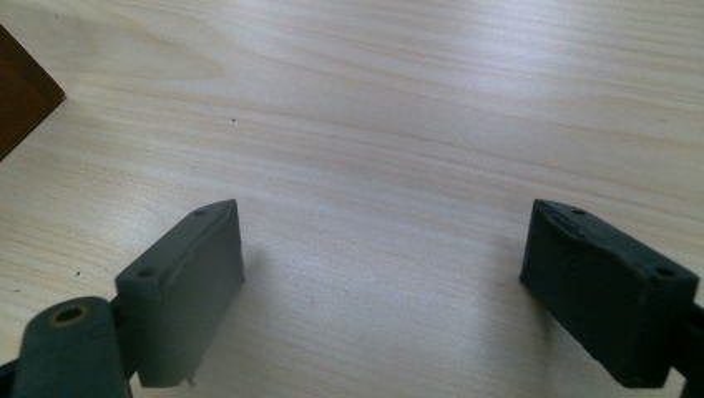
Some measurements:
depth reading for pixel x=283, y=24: 15.6 cm
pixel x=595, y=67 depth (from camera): 14.4 cm
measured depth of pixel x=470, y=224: 11.0 cm
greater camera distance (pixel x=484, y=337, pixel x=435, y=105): Pixel x=435, y=105
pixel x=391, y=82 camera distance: 13.9 cm
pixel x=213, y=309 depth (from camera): 7.4 cm
